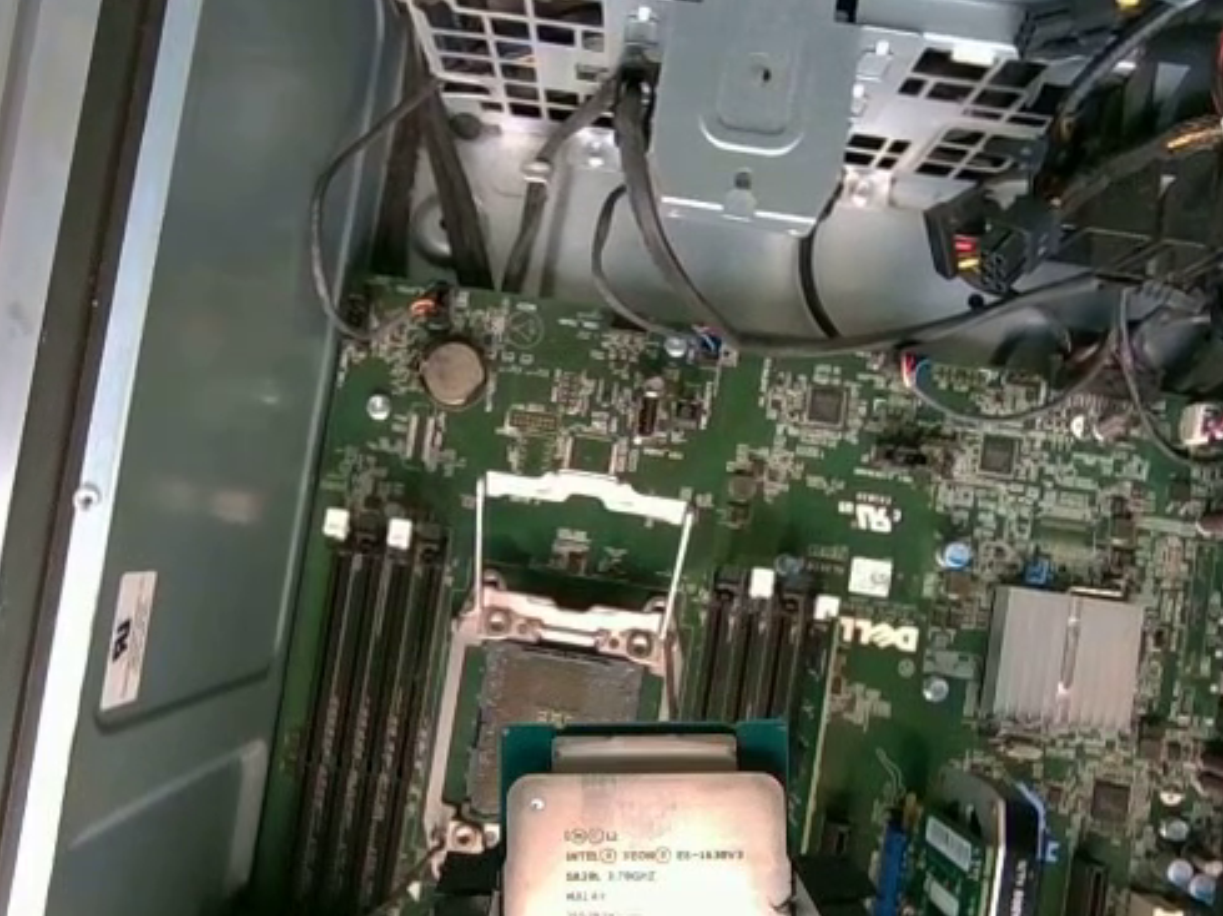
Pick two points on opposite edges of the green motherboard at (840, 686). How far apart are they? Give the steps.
Actual size: about 30.0 cm
Opposite edges: (300, 614), (1208, 735)
Size in pixels = sqrt((1208 - 300)^2 + (735 - 614)^2) = 916 px
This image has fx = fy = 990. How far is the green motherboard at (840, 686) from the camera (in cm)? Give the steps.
Depth = focal length * actual size / size in pixels = 990 * 30.0 / 916 = 32.4 cm
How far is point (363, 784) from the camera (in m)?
0.320
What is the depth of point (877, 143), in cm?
31.2
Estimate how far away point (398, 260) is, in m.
0.345
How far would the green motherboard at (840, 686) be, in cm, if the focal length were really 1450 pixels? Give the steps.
Depth = focal length * actual size / size in pixels = 1450 * 30.0 / 916 = 47.5 cm
